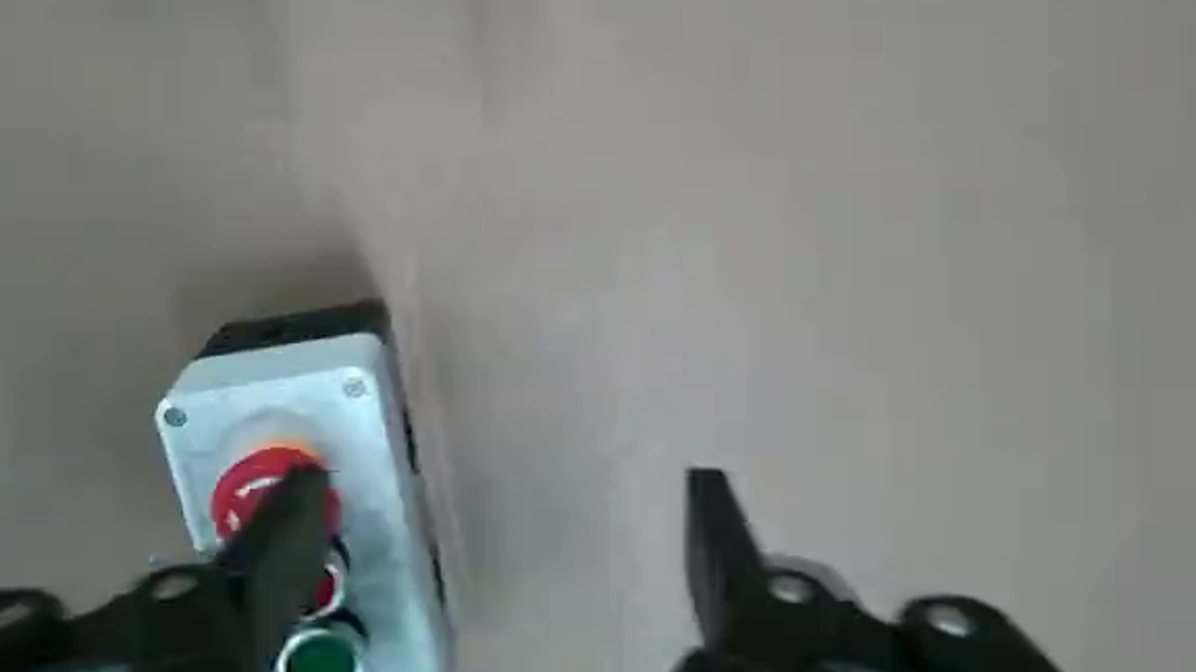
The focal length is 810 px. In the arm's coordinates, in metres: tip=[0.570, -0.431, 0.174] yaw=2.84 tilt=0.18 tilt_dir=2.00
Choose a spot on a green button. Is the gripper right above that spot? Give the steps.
Green button: at (321, 664)
Going straight down, the gripper lands at: (486, 249)
Offset right in the picture ≈ -0.062 m
Offset up in the picture ≈ -0.123 m
Picture right, in the arm's axes = (cos(yaw), sin(yaw)) = (cos(2.84), sin(2.84)) = (-0.955, 0.297)
Picture up, in the arm's axes = (-sin(yaw), cos(yaw)) = (-0.297, -0.955)
Move = offset right * picture right + offset up * picture up = -0.062 * (-0.955, 0.297) + (-0.123) * (-0.297, -0.955) = (0.096, 0.099) m
Target = tip + move = (0.570, -0.431) + (0.096, 0.099) = (0.666, -0.332) m
Length of the move = sqrt(0.096^2 + 0.099^2) = 0.138 m
Lined up (within 0.02 m)? 0.138 >= 0.02, so no
